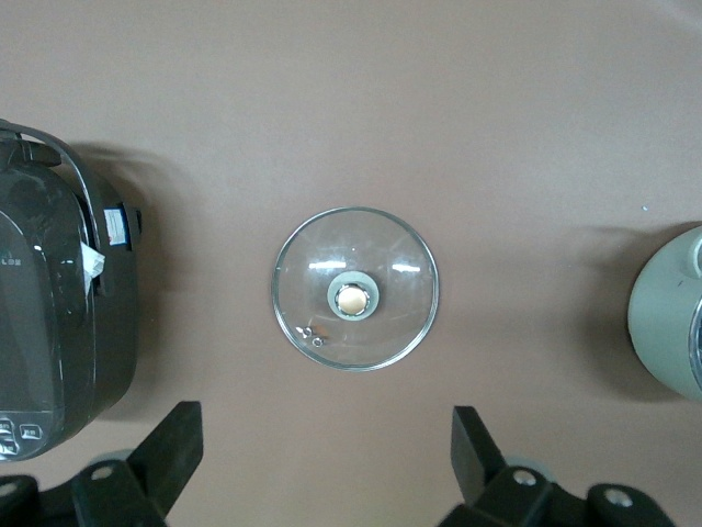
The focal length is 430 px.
* **the spot at x=588, y=506-the spot at x=45, y=115 closer to camera:** The spot at x=588, y=506
* **3D dist the spot at x=380, y=379 to the spot at x=431, y=385:** 7.8 centimeters
* **the spot at x=333, y=357 z-depth:** 63.2 centimeters
* **the spot at x=380, y=379 distance from lens:** 63.6 centimeters
